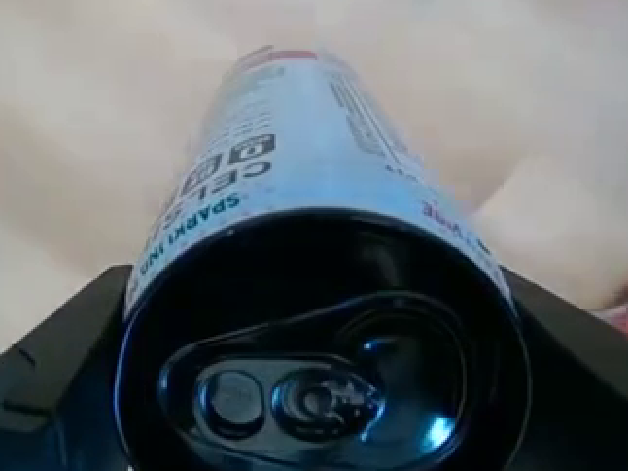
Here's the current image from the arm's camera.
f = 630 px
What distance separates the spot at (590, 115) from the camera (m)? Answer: 0.30
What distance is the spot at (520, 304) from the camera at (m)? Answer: 0.09
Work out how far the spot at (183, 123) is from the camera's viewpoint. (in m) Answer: 0.30
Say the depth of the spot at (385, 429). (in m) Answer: 0.08
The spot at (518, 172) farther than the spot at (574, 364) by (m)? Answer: 0.22
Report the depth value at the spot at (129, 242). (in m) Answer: 0.31
